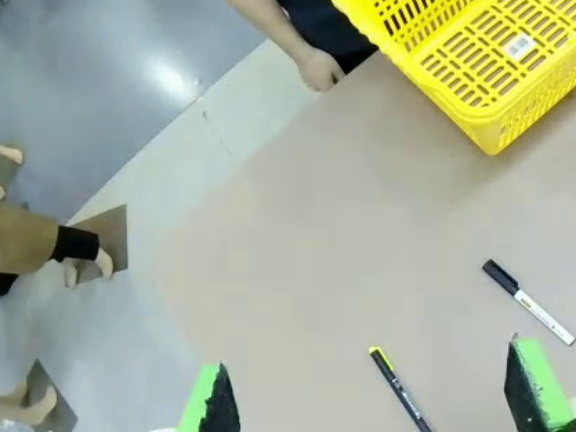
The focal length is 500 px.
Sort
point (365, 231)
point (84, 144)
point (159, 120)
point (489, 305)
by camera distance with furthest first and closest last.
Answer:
point (84, 144), point (159, 120), point (365, 231), point (489, 305)

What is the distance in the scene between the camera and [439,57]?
636 millimetres

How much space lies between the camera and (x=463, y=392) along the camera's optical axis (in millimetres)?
515

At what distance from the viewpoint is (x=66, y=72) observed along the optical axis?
101.52 inches

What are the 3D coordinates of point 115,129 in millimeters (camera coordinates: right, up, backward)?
(-814, 402, -2231)

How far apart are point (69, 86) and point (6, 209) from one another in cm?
117.4

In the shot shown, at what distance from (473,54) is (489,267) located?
11.40 inches

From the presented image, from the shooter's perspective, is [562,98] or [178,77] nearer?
[562,98]

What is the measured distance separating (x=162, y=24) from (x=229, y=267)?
2007 millimetres

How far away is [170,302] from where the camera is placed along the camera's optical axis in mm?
718

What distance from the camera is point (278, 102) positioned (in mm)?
1853

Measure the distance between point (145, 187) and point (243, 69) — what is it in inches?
24.68

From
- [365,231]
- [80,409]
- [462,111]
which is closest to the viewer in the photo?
[462,111]

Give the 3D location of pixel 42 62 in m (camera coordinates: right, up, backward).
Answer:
(-1.536, 0.931, -2.744)

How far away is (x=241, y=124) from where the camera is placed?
1.899m

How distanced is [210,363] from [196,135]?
56.80 inches

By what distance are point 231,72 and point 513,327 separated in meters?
1.730

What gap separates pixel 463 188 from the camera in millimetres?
580

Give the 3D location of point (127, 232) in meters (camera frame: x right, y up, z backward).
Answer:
(-0.662, -0.069, -1.994)

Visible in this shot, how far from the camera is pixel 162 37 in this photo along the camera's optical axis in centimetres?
229.0

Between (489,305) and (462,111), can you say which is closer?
(462,111)

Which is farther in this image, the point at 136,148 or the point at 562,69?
the point at 136,148

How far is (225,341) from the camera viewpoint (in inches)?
26.02
